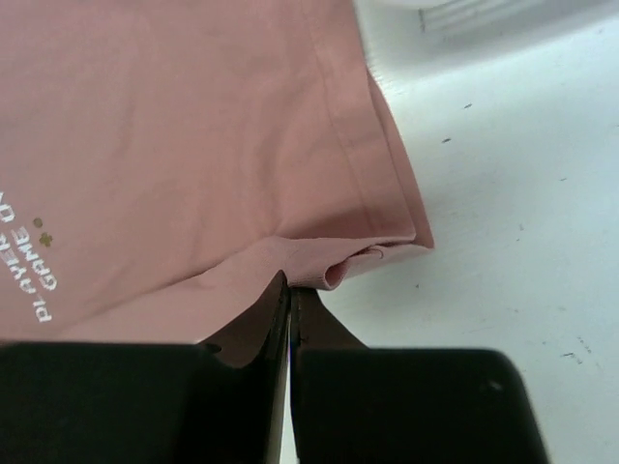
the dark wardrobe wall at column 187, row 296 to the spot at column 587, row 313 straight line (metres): dark wardrobe wall not found
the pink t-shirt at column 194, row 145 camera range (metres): 0.25
